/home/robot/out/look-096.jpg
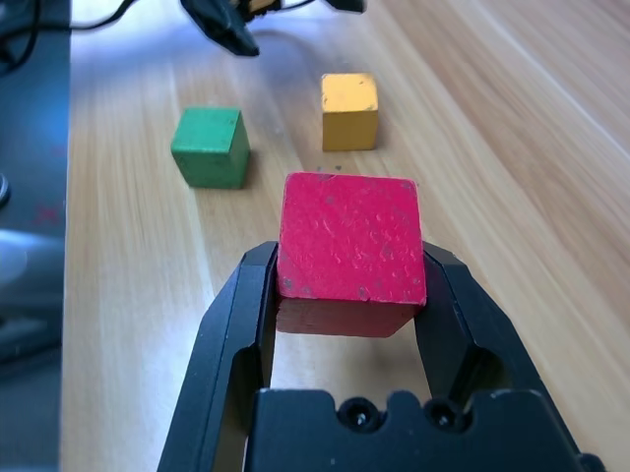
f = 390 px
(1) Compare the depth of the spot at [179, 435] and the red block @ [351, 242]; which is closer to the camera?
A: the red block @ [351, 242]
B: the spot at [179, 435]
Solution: B
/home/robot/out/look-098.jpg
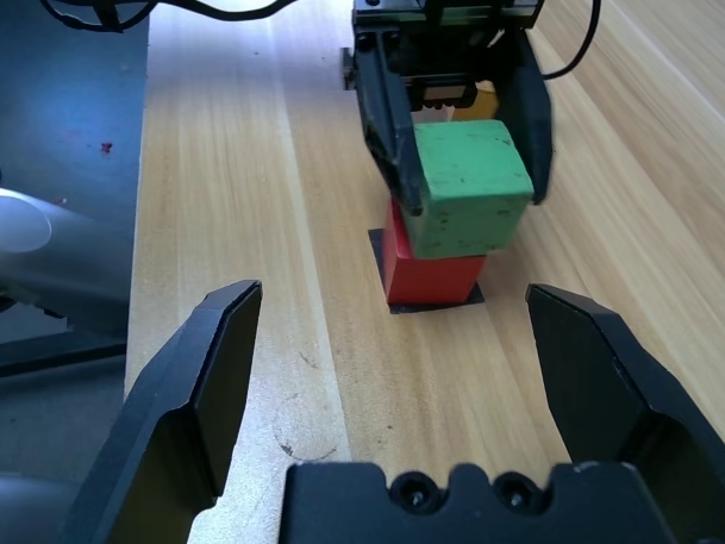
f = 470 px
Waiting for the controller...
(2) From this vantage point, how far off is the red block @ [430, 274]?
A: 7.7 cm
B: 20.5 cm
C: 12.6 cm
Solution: B
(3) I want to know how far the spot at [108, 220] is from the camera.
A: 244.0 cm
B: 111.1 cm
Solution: B
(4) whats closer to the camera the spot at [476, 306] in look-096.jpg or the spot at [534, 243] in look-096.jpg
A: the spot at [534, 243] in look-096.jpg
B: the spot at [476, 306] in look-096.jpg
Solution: B
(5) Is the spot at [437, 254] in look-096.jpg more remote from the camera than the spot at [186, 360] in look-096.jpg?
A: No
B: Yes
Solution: A
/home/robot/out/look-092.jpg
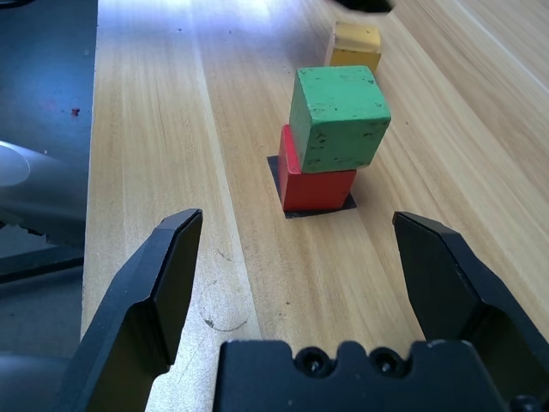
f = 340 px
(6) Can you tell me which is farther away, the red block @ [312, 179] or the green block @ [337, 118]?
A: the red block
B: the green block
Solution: A
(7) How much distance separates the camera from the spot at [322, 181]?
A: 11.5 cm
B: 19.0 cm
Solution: B
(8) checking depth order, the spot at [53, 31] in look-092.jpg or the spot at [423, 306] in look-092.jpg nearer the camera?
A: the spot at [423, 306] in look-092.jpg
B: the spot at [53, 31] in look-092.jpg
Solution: A
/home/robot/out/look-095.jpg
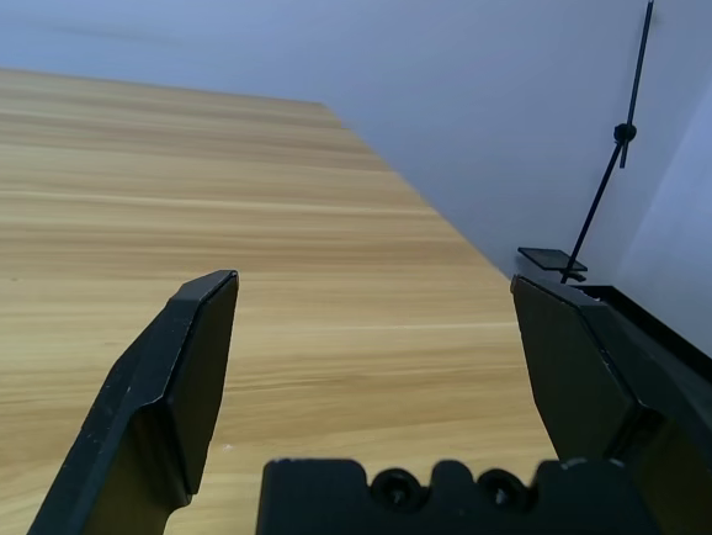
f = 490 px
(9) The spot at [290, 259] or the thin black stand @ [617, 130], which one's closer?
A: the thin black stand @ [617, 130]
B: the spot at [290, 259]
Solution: B
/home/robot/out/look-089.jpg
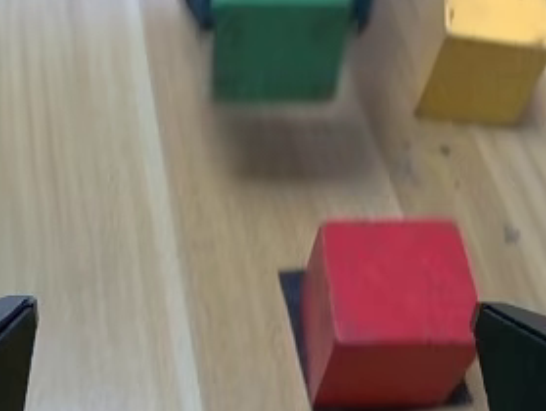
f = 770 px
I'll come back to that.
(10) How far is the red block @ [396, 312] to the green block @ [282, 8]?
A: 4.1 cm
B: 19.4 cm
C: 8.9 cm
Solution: C
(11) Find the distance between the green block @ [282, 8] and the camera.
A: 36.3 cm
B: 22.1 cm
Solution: B
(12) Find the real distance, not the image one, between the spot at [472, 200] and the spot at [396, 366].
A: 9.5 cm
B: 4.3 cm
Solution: A
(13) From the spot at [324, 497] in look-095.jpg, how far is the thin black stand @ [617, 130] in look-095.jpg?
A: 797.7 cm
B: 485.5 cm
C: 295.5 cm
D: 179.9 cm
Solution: D
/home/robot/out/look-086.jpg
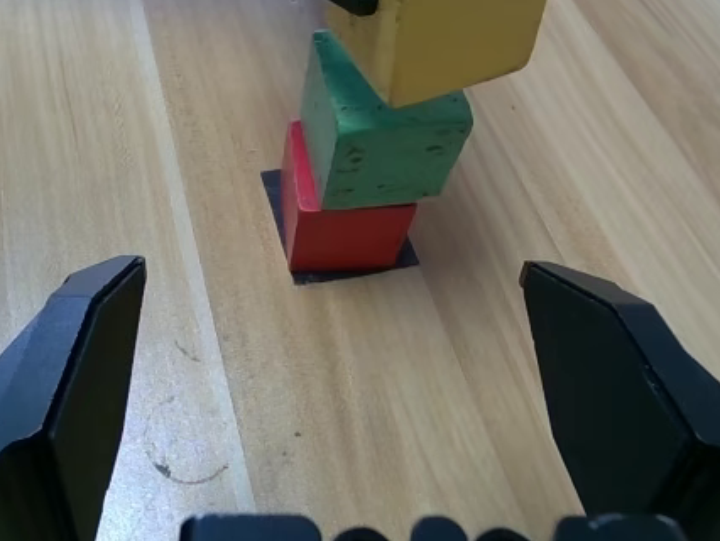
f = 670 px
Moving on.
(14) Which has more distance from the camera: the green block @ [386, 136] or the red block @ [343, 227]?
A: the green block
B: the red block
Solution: B
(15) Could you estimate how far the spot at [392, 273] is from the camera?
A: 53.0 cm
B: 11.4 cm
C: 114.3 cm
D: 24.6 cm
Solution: D
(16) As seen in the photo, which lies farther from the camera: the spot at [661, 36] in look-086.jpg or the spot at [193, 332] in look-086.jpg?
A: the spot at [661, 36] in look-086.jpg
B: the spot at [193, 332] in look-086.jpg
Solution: A
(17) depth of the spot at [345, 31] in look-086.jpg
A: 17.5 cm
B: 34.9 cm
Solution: A
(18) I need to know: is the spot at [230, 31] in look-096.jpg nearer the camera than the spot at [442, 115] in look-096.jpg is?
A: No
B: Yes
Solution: B
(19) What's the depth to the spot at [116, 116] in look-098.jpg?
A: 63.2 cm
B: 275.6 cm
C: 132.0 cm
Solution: C
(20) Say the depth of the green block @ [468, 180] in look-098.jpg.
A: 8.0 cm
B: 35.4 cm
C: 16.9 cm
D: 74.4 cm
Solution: C
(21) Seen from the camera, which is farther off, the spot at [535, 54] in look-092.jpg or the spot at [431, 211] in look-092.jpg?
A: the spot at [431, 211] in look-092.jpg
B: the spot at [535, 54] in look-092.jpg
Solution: B
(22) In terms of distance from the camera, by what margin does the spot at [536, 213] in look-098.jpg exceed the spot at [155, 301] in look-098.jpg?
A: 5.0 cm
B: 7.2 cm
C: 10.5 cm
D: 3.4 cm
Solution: A
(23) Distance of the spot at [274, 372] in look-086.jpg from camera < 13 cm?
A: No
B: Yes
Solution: A
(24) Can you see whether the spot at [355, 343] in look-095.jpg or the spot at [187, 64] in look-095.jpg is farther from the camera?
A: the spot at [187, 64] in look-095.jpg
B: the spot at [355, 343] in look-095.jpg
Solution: A
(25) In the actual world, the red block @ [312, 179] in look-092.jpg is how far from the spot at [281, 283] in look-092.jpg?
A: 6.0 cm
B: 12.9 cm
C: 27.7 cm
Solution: A
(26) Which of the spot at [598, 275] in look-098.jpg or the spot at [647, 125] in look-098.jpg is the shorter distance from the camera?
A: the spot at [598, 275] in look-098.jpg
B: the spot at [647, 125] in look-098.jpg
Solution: A
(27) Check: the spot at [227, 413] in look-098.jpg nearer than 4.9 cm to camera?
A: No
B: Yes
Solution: A
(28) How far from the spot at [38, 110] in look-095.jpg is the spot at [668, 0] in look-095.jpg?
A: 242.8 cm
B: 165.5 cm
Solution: B
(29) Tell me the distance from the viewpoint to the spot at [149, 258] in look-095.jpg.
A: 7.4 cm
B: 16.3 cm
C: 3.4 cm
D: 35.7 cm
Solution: D
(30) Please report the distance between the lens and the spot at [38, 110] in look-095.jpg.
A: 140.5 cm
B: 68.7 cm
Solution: B
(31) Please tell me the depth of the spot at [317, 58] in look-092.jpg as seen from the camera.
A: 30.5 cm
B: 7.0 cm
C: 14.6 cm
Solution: A
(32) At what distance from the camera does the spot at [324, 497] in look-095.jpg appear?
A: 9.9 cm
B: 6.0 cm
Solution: B
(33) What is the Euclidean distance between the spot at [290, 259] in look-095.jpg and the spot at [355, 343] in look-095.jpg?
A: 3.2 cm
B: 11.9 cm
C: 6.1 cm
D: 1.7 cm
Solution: B
